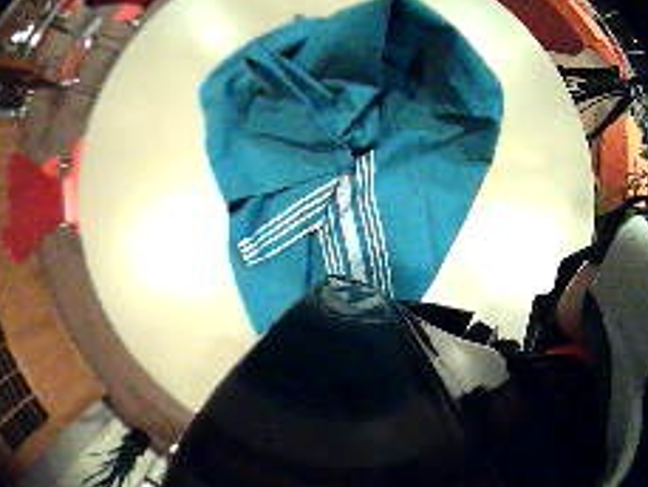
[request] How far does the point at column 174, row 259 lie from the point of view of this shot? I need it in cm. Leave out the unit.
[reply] 25
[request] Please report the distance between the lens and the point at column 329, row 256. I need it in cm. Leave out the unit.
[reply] 23
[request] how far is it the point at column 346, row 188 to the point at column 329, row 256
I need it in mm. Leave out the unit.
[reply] 73
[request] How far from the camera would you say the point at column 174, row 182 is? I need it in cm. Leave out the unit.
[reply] 23
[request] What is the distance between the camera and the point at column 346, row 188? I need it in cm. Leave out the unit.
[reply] 22
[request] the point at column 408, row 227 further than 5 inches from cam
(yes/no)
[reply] yes
